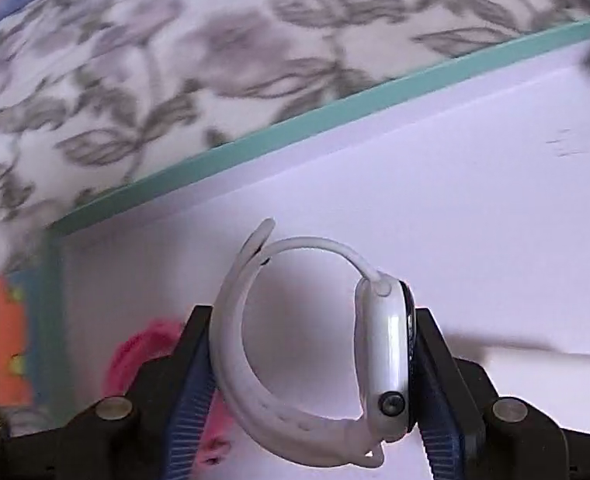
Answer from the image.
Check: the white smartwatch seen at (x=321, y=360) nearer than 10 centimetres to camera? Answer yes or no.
no

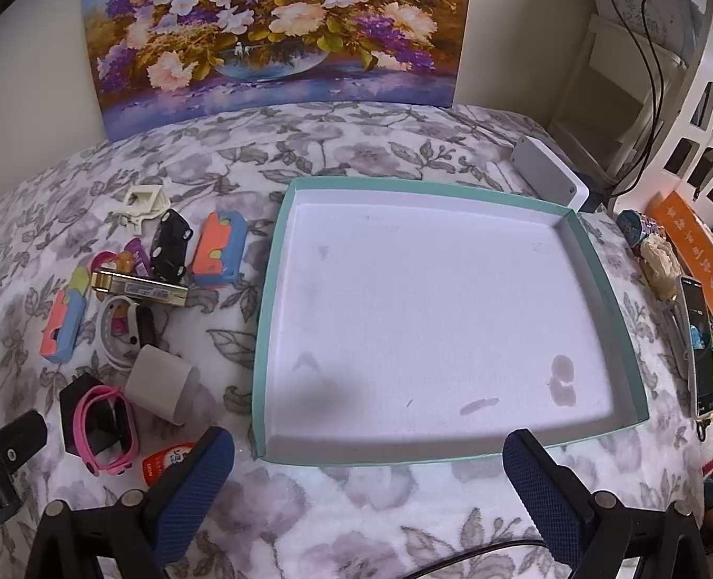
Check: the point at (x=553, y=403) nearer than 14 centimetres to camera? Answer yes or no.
no

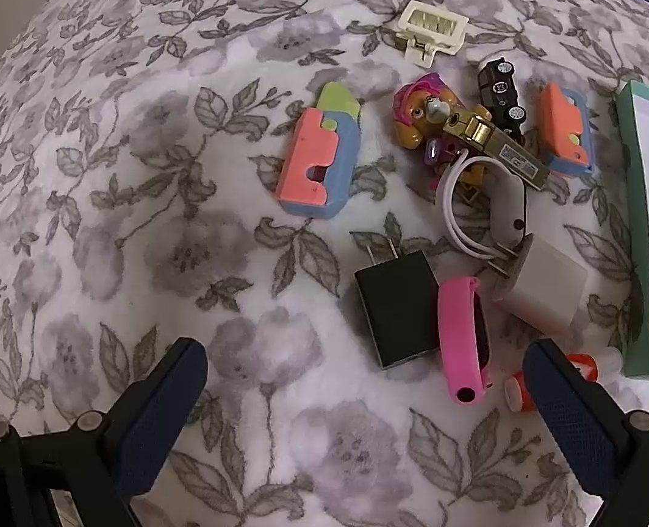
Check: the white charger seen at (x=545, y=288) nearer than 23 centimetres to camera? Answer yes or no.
yes

